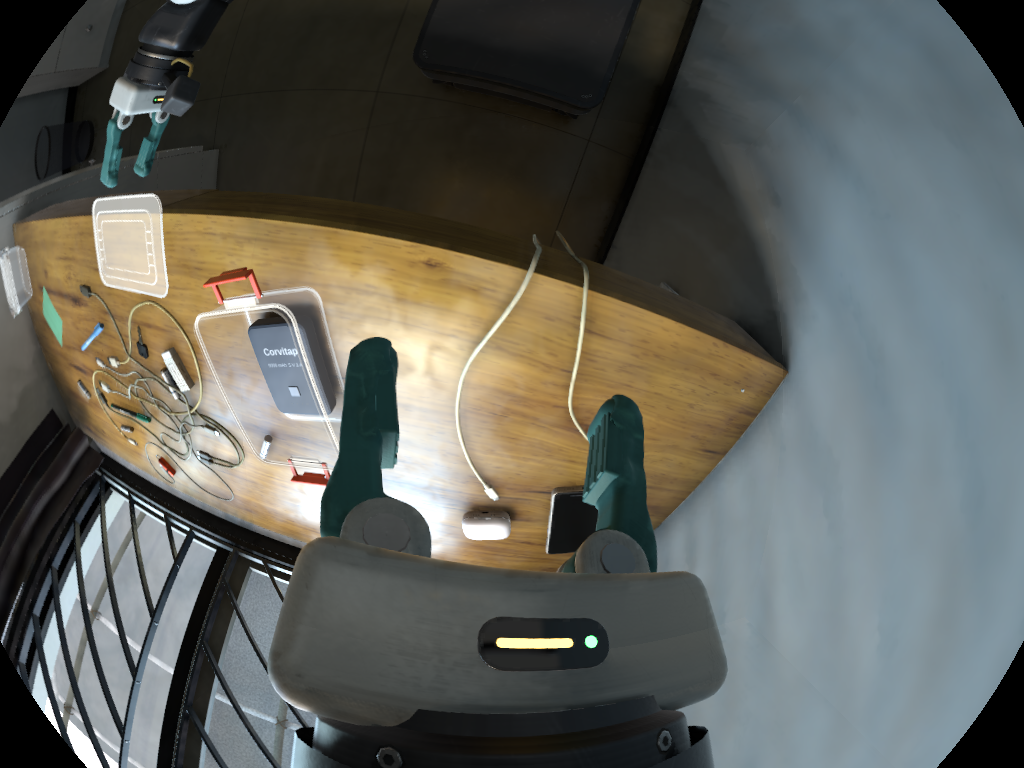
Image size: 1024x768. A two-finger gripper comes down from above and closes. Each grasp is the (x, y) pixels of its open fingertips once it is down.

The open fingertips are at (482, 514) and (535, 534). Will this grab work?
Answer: No

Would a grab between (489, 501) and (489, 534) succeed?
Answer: Yes

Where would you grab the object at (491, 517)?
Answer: [[456, 507], [513, 530]]

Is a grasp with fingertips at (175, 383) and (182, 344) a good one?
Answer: No

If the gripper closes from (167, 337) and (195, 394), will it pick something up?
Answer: Yes

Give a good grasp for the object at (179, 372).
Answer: [[163, 342], [194, 393]]

